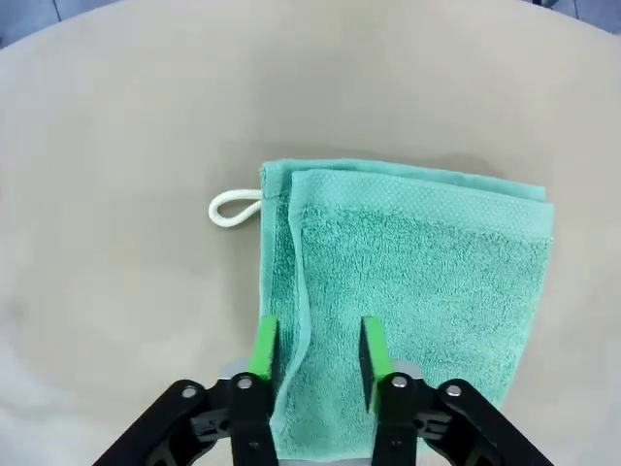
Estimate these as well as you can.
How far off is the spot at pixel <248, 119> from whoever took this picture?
The spot at pixel <248, 119> sits 18.1 cm from the camera.
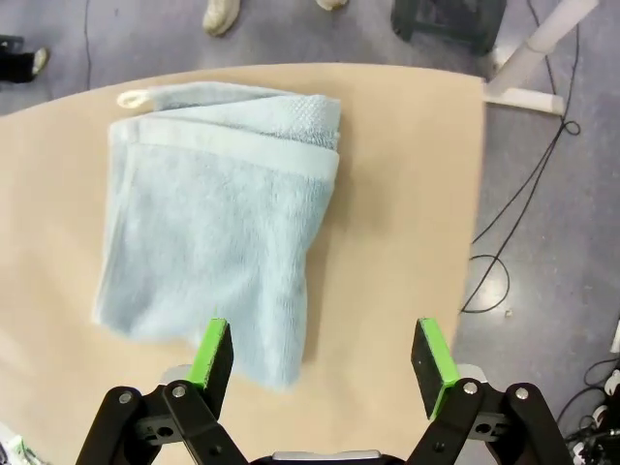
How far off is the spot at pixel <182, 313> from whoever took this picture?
The spot at pixel <182, 313> sits 23.5 cm from the camera.
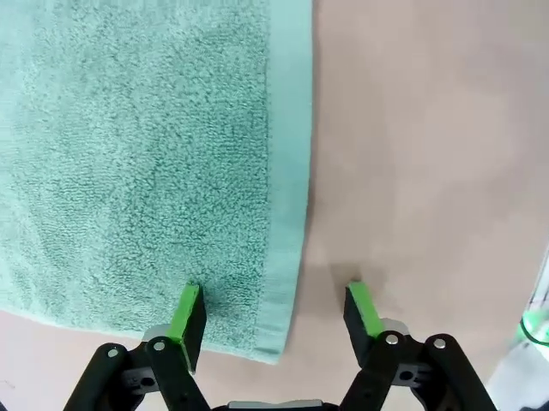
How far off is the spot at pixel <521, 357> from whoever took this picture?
The spot at pixel <521, 357> sits 29.1 cm from the camera.
